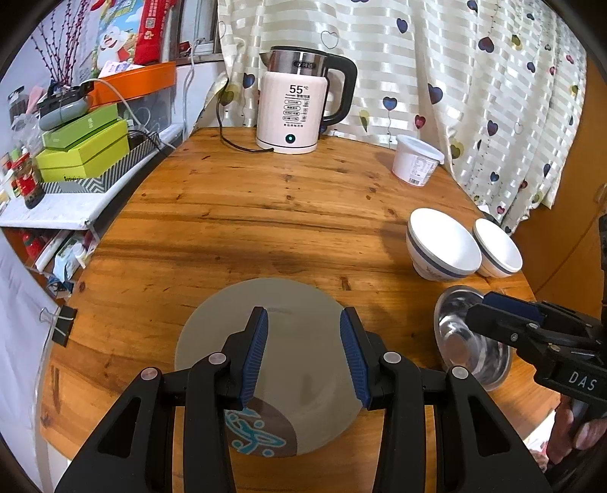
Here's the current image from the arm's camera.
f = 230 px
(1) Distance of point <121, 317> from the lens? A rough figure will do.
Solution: That's 18 cm.
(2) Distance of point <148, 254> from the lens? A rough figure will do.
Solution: That's 24 cm.
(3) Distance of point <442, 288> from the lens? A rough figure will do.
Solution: That's 27 cm.
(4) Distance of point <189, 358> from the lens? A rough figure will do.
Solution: That's 15 cm.
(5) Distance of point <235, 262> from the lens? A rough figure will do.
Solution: That's 26 cm.
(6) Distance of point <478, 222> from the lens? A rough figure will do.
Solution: That's 30 cm.
